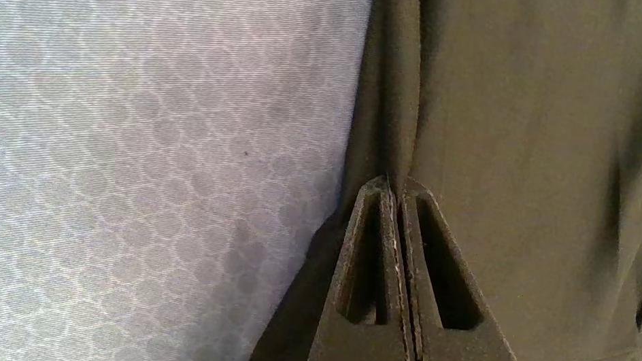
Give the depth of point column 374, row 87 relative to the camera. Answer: Around 5.4 inches.
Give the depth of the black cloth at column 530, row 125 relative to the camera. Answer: Around 6.5 inches.
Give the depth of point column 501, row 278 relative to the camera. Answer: Around 6.4 inches.
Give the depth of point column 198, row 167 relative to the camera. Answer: Around 5.0 inches.
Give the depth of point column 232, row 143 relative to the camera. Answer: Around 5.1 inches.
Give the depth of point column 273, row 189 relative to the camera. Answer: Around 5.2 inches.
